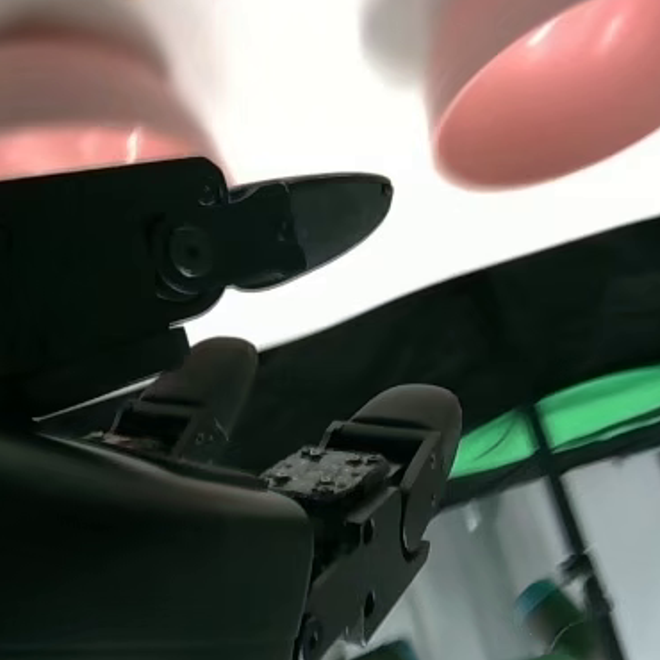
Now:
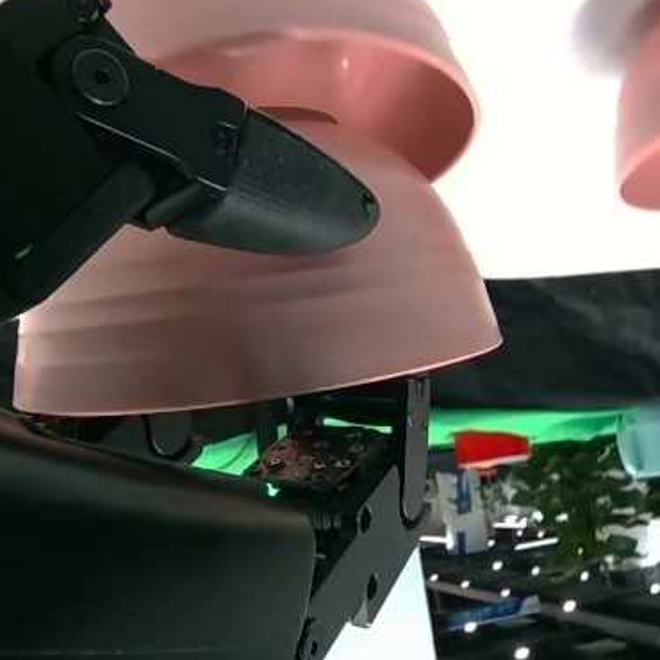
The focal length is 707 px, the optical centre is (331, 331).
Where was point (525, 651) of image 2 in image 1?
out of view
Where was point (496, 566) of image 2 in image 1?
out of view
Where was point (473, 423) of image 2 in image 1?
out of view
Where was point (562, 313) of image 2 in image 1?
out of view
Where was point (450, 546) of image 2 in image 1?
out of view
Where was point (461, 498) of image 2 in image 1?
out of view
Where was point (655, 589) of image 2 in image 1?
out of view
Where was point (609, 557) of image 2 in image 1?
out of view
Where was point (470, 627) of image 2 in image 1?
out of view
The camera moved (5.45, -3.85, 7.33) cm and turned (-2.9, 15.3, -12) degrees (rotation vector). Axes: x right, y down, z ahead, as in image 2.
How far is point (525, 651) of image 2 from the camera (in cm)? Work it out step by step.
Match in image 1: out of view, so can't triangulate
Depth by eye ≈ 460.5 cm
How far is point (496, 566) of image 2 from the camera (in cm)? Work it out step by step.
Match in image 1: out of view, so can't triangulate
Depth by eye ≈ 500.9 cm
